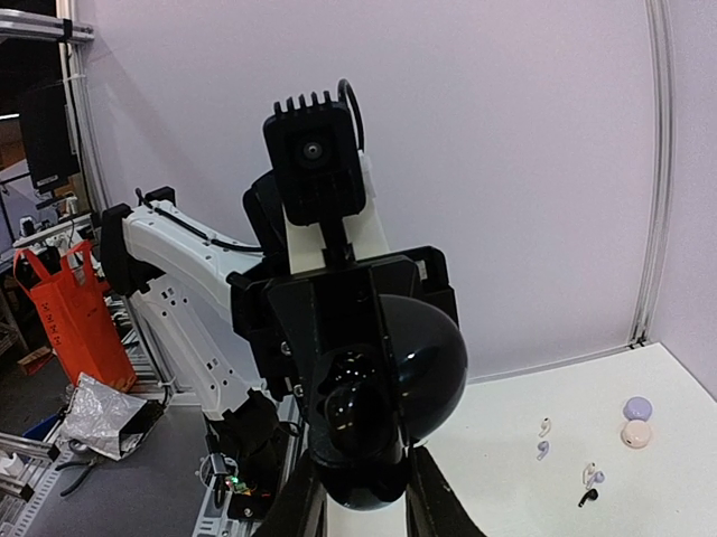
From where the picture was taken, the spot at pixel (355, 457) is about 2.9 inches away.
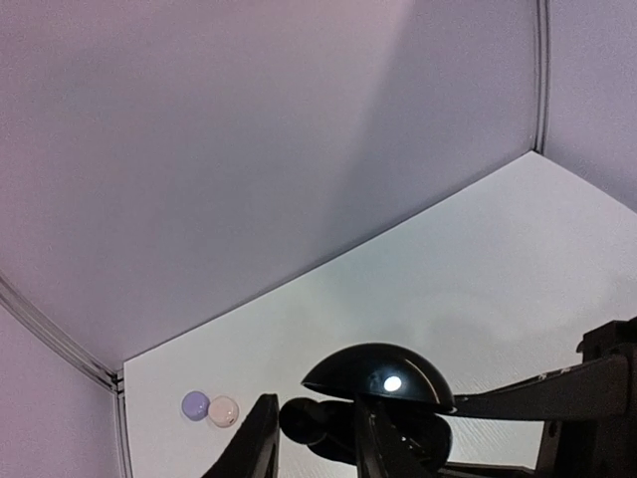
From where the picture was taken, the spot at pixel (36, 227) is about 15.6 inches away.
